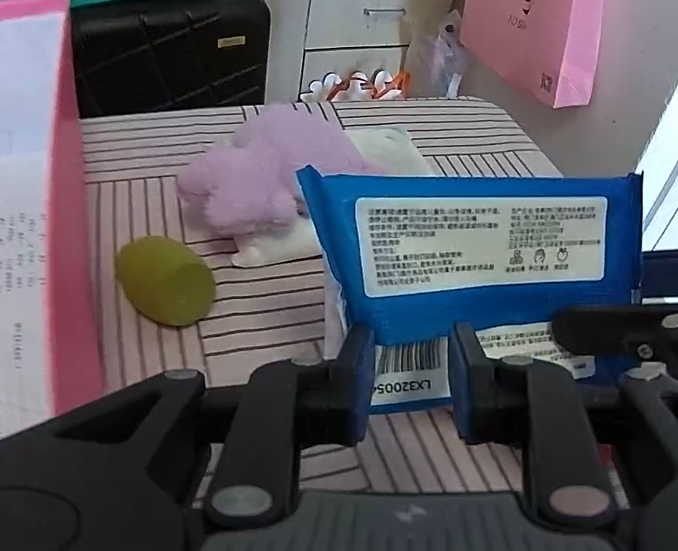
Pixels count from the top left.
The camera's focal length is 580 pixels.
Operator: Please verify whether the lens is less than 0.5m from the spot at (x=18, y=361). Answer yes or no.
Robot: yes
Operator: Distance of the spot at (x=519, y=26) from the lens in metres? Just the number.
Robot: 0.859
Operator: which is deeper the spot at (x=45, y=207) or the spot at (x=36, y=400)
Robot: spot at (x=36, y=400)
Operator: Please report the distance between the lens and the spot at (x=646, y=11). Answer in metres. Just the number.
Robot: 0.673
Operator: In this picture, how far from the camera is the spot at (x=460, y=139) in metres? Just the number.
Robot: 0.423
Operator: Say the depth of the spot at (x=675, y=168). Answer in metres. Just the number.
Robot: 0.776
Operator: I need the actual distance from the spot at (x=36, y=400) to the spot at (x=675, y=168), not the on-screen one. Answer in metres. Just the number.
Robot: 0.883
